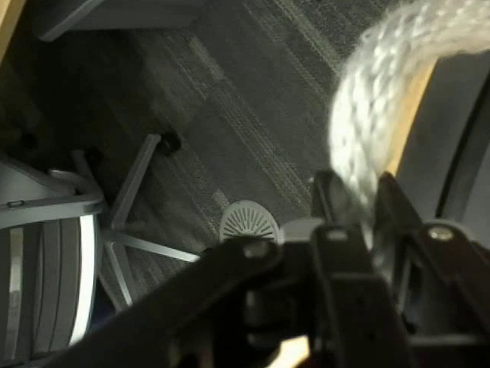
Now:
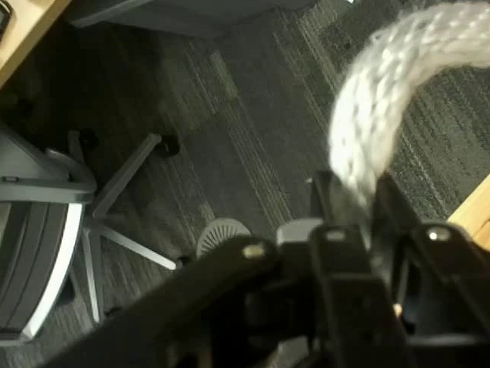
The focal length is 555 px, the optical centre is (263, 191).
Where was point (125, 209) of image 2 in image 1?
[144, 215]
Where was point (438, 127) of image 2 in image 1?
hidden
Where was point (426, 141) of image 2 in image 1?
hidden
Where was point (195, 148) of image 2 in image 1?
[195, 138]
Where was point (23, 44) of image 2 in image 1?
out of view
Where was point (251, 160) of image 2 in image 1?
[251, 136]
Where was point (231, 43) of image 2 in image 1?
[207, 25]
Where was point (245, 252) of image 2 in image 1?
on the gripper
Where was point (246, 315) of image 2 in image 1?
on the gripper
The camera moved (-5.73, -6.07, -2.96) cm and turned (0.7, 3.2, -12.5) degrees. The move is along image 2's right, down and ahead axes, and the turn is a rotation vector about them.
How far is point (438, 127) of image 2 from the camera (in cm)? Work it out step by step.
Match in image 1: hidden, so can't triangulate
Estimated depth ~ 136.8 cm
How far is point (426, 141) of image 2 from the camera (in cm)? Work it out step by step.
Match in image 1: hidden, so can't triangulate
Estimated depth ~ 138.4 cm
